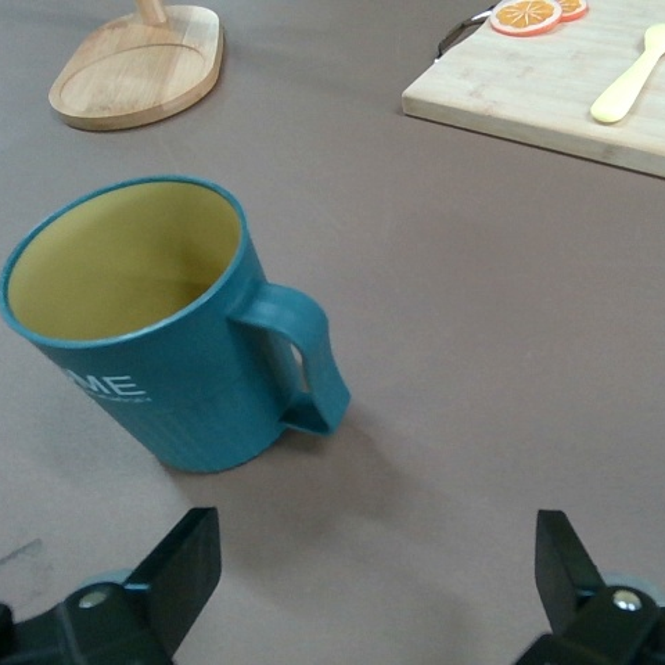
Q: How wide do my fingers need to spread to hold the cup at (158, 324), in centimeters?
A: The width of the cup at (158, 324) is 7.8 cm.
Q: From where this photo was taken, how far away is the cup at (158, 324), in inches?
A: The depth of the cup at (158, 324) is 6.2 in.
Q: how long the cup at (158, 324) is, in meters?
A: Lengthwise, the cup at (158, 324) comes in at around 0.128 m.
